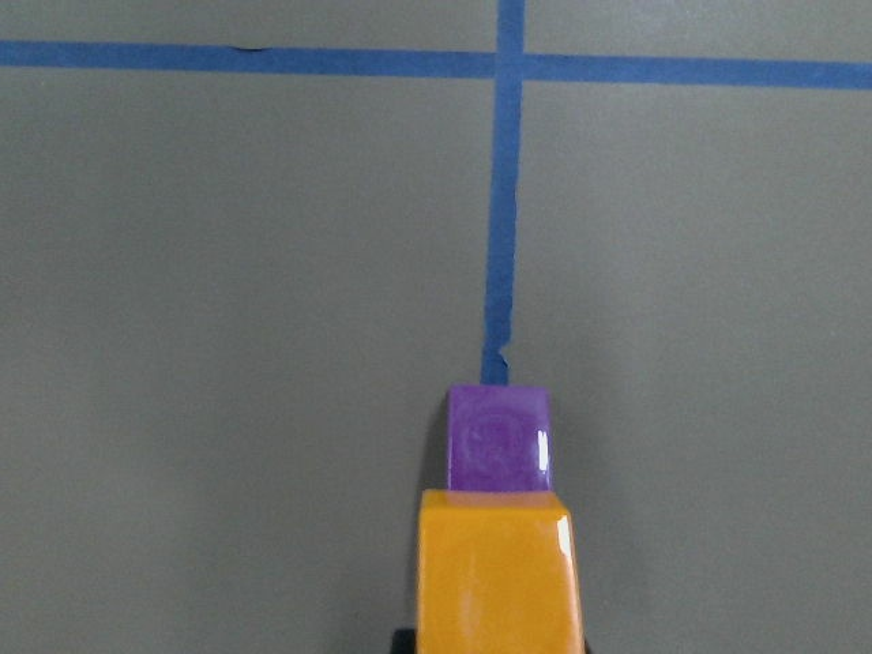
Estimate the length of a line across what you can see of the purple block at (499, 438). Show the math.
Actual size ≈ 3.1 cm
Edges: (447, 438), (551, 438)
Apparent size = 551 - 447 = 104 px
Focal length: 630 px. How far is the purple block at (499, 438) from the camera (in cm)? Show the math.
Distance from the camera = focal length · actual size / apparent size = 630 · 3.1 / 104 = 18.8 cm
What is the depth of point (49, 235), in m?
0.23
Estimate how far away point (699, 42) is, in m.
0.23
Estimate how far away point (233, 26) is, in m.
0.23
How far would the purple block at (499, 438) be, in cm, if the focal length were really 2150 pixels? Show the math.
Distance from the camera = focal length · actual size / apparent size = 2150 · 3.1 / 104 = 64.1 cm
